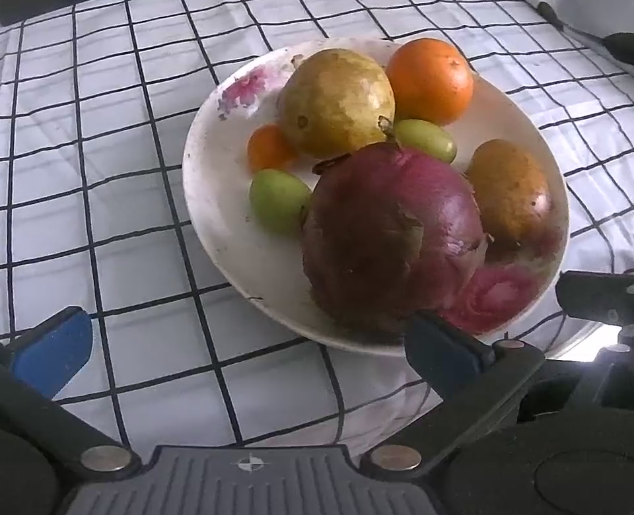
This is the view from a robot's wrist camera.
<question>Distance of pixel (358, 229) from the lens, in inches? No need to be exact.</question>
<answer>7 in</answer>
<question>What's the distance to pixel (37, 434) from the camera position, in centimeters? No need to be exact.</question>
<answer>6 cm</answer>
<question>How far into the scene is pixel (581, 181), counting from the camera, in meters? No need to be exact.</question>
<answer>0.29 m</answer>
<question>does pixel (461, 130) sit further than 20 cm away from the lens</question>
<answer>yes</answer>
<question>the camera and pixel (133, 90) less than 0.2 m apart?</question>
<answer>no</answer>
